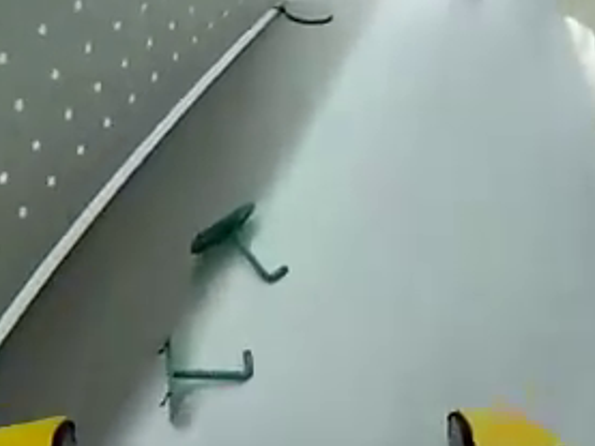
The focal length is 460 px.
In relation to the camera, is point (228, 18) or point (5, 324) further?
point (228, 18)

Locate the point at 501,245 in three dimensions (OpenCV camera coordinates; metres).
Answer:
(0.132, 0.015, 0.273)

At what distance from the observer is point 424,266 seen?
0.847 feet

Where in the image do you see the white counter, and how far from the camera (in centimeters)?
(426, 247), 26.7 centimeters

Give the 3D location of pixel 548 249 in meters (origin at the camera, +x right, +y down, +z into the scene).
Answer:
(0.170, 0.019, 0.273)

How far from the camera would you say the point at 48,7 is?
166 millimetres

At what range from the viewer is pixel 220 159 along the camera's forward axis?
300 mm

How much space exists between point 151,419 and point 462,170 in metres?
0.258

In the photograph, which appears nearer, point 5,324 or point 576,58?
point 5,324

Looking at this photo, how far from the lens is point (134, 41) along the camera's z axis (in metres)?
0.240

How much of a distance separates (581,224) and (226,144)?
267 mm

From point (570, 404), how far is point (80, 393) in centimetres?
26.2

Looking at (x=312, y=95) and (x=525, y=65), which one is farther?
(x=525, y=65)

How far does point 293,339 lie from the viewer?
0.738ft

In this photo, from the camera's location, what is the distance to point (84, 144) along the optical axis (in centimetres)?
23.2

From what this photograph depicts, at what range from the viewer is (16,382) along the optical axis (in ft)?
0.627

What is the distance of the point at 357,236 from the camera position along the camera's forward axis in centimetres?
26.8

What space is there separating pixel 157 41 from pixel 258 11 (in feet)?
0.563
